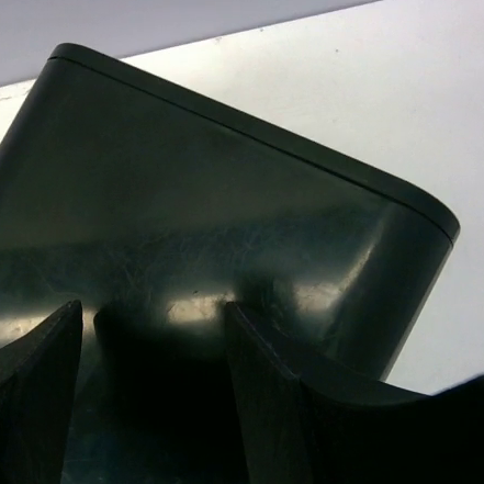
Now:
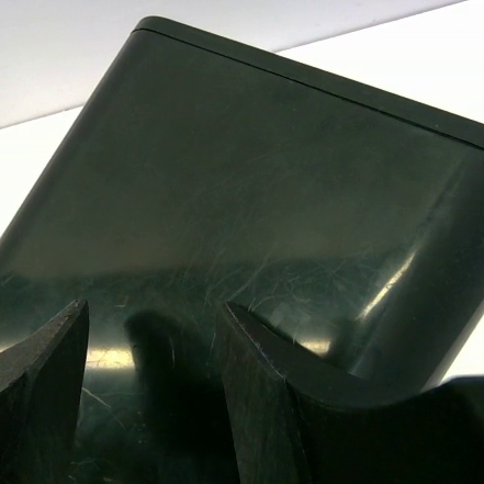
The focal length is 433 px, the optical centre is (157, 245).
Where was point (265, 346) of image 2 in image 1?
on the gripper
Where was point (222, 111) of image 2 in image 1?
[162, 152]
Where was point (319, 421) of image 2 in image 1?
on the gripper
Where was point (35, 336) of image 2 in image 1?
on the gripper
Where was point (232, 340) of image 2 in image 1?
on the gripper
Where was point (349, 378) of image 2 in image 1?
on the gripper
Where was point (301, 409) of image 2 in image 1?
on the gripper
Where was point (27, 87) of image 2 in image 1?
out of view
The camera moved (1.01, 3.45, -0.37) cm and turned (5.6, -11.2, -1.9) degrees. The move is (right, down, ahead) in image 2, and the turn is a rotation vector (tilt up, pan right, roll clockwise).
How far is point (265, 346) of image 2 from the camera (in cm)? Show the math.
In image 1: it moves with the camera, so can't triangulate
Depth ≈ 10.0 cm
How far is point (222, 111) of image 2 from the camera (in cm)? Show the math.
In image 1: (162, 152)
Lens distortion: small
With the camera's turn undone = (162, 152) rotated by (-5.6, 11.2, 1.9) degrees = (250, 196)
Shift in y = 196 - 111 = 85 px
Pixels from centre = 196 - 245 = -49 px
Depth = (focal length · move down - pixels from centre · move ahead) / shift = (433 · 3.45 - (-49) · (-0.37)) / 85 = (1493.85 - 18.13) / 85 = 1475.72 / 85 = 17.4 cm
